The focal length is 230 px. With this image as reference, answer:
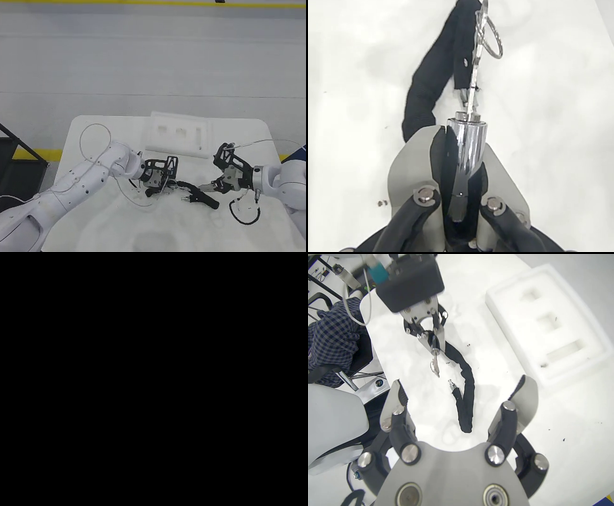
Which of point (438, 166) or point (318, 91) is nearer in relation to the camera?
point (438, 166)

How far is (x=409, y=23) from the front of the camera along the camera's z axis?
0.270 m

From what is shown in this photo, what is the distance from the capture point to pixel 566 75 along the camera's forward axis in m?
0.259

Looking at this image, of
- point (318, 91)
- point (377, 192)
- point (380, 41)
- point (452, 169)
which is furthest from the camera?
point (380, 41)

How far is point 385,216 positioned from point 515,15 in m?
0.268

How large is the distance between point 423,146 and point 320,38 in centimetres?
23.7

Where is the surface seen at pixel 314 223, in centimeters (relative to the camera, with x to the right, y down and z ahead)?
(-13.8, 9.1, 19.9)

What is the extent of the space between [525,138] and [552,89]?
0.216 feet

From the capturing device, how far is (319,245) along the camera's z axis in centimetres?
19.3

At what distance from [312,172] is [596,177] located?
11.25 inches

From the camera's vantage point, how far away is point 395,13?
273 mm

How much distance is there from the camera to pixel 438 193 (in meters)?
0.087

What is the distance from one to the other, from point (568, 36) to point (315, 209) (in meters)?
0.333

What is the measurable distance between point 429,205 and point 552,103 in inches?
8.14

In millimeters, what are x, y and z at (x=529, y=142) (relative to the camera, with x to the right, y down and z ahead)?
(71, 17, 233)

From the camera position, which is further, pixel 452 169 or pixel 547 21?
pixel 547 21

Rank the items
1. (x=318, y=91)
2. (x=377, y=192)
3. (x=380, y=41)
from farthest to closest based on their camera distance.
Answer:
(x=380, y=41)
(x=318, y=91)
(x=377, y=192)

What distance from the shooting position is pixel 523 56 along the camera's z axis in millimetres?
263

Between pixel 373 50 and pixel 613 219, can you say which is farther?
pixel 373 50

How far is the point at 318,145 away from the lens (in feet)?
0.726

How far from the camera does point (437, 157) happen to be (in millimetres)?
104

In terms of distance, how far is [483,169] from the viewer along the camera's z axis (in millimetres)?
101

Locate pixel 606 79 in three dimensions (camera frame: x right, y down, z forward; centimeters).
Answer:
(16.8, -5.4, 25.9)
